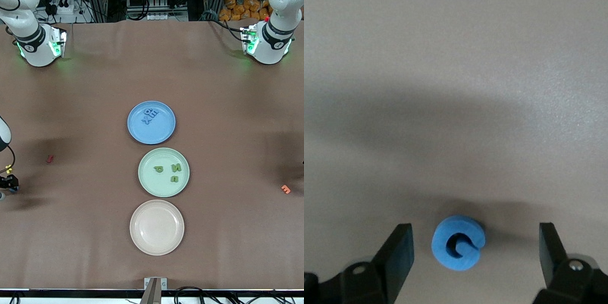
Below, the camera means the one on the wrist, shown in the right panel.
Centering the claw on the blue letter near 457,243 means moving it 0.5 in left and 0.5 in down.
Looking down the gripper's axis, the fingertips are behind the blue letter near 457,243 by 0.5 in.
